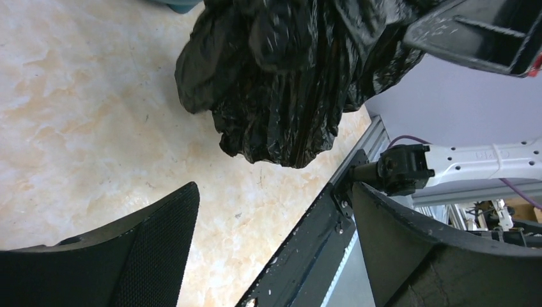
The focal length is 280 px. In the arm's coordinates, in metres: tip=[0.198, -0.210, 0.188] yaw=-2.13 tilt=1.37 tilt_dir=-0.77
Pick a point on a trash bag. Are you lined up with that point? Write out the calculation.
Trash bag: pixel (285, 62)
Spot straight below the gripper: (143, 224)
Gap right in the picture ≈ -0.004 m
Gap up in the picture ≈ 0.078 m
Picture right, in the arm's axes = (cos(yaw), sin(yaw)) = (cos(-2.13), sin(-2.13)) = (-0.531, -0.848)
Picture up, in the arm's axes = (-sin(yaw), cos(yaw)) = (0.848, -0.531)
Move = gap right * picture right + gap up * picture up = -0.004 * (-0.531, -0.848) + 0.078 * (0.848, -0.531) = (0.068, -0.038) m
Goal = tip + move = (0.198, -0.210) + (0.068, -0.038) = (0.266, -0.248) m
Length of the move = sqrt(0.068^2 + (-0.038)^2) = 0.078 m
Lined up (within 0.02 m)? 0.078 >= 0.02, so no
